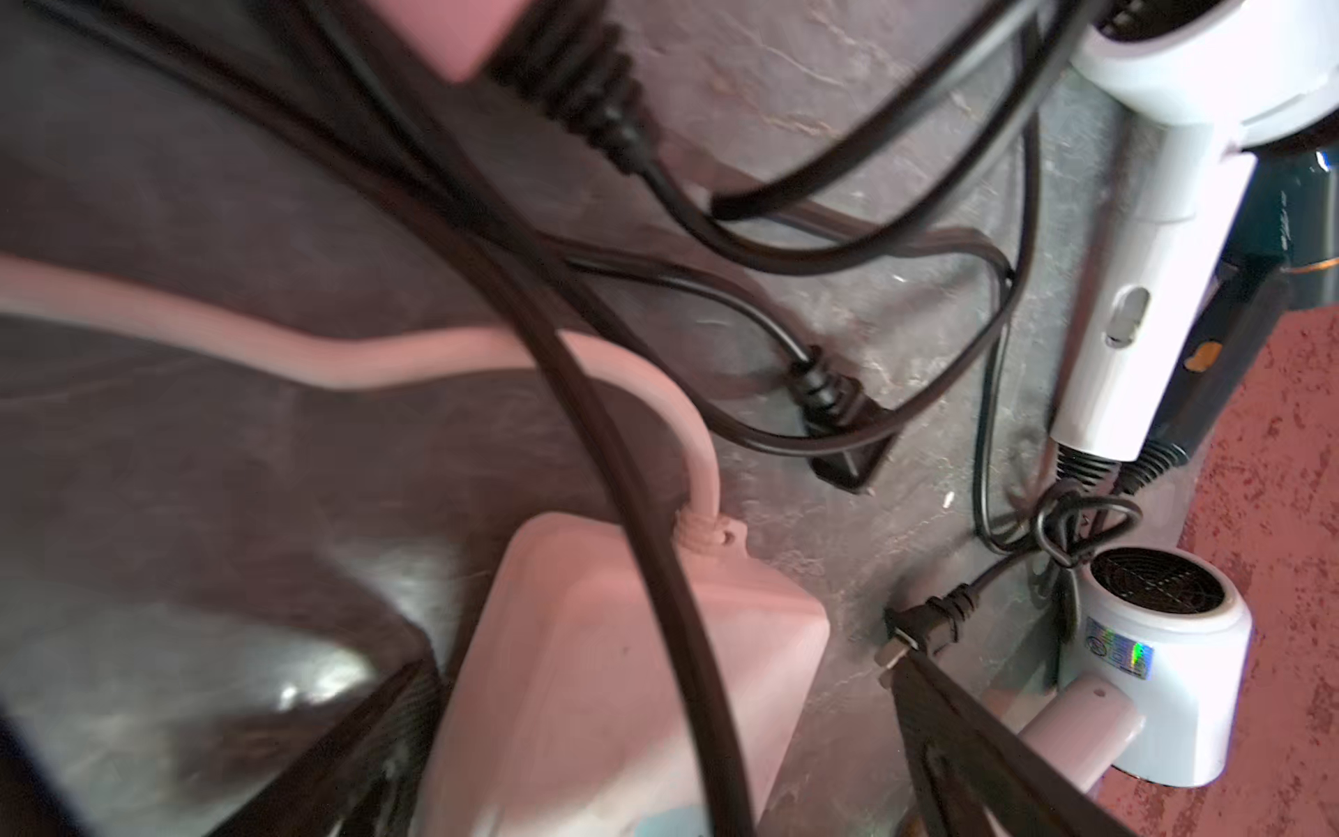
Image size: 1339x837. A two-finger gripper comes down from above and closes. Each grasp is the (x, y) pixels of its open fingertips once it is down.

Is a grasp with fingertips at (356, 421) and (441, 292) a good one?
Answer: No

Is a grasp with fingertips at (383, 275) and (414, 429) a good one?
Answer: Yes

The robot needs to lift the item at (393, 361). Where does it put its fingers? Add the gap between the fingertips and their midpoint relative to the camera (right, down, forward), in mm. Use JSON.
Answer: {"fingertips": [[349, 186], [431, 500]], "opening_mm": 51, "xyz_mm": [-46, -9, 80]}

